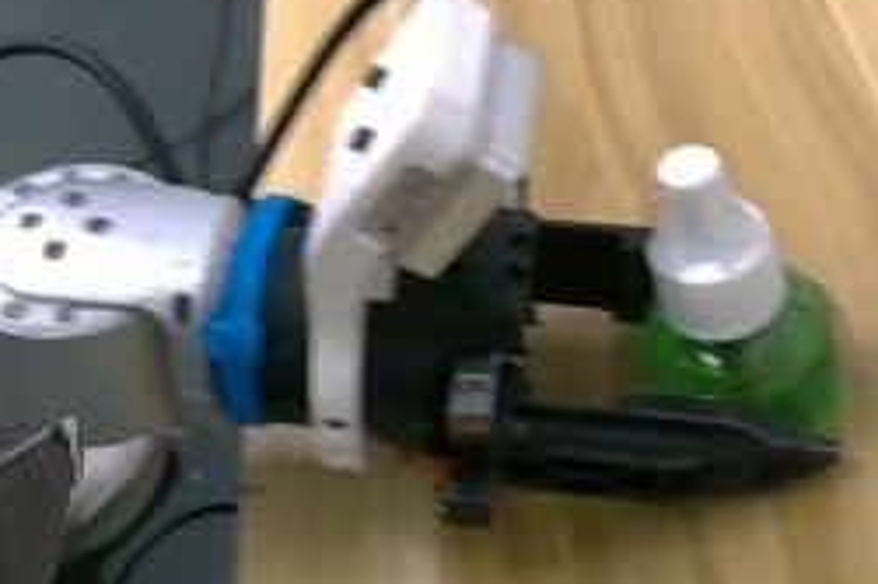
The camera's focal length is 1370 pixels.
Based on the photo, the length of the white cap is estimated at 0.044 m.
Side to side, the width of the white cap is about 0.026 m.
